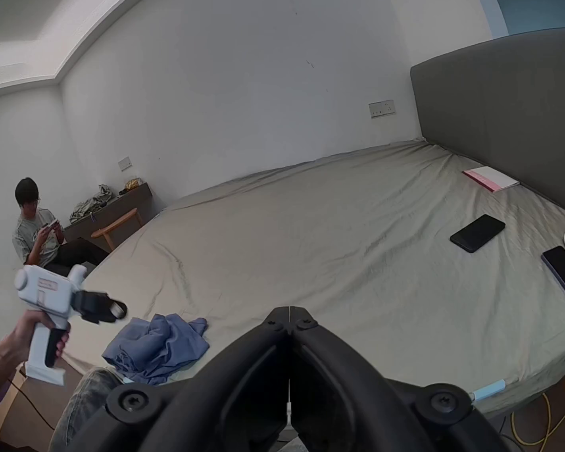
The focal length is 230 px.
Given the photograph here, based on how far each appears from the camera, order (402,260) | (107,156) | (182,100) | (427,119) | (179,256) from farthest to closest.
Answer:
1. (107,156)
2. (182,100)
3. (427,119)
4. (179,256)
5. (402,260)

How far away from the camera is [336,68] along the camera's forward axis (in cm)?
118.4

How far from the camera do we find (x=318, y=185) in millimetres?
1024

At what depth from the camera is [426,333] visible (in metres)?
0.29

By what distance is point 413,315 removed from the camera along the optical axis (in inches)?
12.89

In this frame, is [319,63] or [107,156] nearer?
[319,63]

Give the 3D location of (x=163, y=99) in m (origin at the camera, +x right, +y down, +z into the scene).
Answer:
(-0.945, -0.972, 1.426)

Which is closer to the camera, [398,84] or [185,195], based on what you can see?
[398,84]

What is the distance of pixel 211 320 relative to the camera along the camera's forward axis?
46.5 centimetres

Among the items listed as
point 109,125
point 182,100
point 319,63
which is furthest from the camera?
point 109,125

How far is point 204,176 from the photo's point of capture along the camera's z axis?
66.61 inches

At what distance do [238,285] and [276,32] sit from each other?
1521 millimetres

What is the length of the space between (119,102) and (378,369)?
93.76 inches

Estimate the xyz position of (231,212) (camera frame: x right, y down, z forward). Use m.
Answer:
(-0.244, -0.064, 1.066)

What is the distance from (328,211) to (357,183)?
23.9 centimetres

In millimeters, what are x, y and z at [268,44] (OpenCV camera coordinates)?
(-103, -1189, 1162)

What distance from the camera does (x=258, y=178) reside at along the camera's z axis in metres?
1.45

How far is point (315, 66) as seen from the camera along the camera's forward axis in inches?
47.23

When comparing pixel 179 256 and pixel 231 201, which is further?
pixel 231 201

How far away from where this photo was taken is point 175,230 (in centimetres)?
109.0

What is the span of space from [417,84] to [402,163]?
628 mm

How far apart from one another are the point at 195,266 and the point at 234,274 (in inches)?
7.40

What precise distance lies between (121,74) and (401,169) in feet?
7.45
